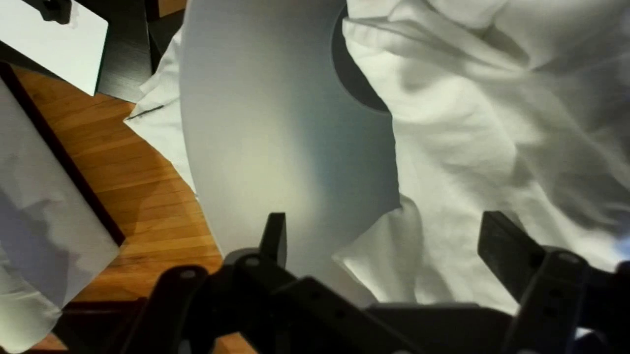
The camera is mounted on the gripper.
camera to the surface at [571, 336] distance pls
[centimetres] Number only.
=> 7.6
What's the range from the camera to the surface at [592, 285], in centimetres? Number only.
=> 11.0
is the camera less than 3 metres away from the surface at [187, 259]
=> Yes
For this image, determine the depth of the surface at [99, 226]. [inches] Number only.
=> 67.2
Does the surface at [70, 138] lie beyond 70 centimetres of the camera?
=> Yes
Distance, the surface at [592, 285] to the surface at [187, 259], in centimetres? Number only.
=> 184.7
